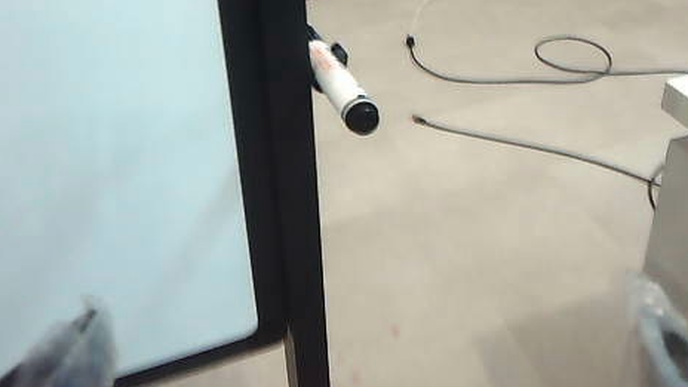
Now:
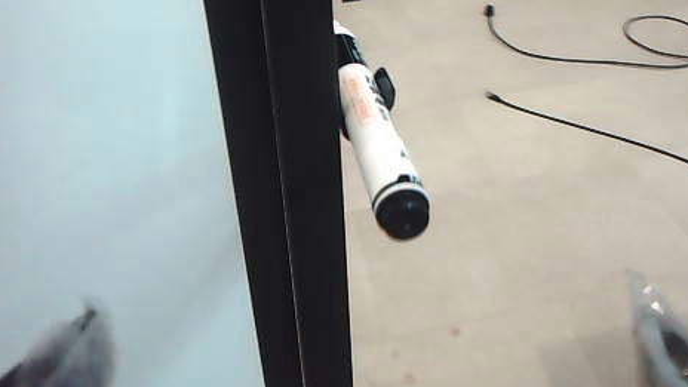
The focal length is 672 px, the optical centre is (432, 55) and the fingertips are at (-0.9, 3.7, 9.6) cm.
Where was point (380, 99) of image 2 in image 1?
[338, 60]
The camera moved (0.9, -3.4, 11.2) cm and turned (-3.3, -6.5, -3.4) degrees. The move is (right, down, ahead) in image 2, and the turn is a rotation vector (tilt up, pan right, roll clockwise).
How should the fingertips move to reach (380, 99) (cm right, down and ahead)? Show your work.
In image 1: (338, 60)
Lens distortion: small
With the camera's turn undone = (338, 60) rotated by (3.3, 6.5, 3.4) degrees = (416, 18)
Parallax in y = 18 - 99 = -81 px
Pixels from centre = 18 - 55 = -37 px
Depth = (focal length · move down - pixels from centre · move ahead) / parallax = (672 · (-3.4) - (-37) · 11.2) / (-81) = (-2284.8 - (-414.4)) / (-81) = -1870.4 / (-81) = 23.1 cm
Right of the camera = (x - centre x) · depth / focal length = (380 - 432) · 23.1 / 672 = -1.8 cm
Down from the camera = (y - centre y) · depth / focal length = (99 - 55) · 23.1 / 672 = 1.5 cm
From the fingertips = (right, down, depth) - fingertips = (-1.8, 1.5, 23.1) - (-0.9, 3.7, 9.6) = (-0.9, -2.2, 13.5) cm
Between the fingers? no
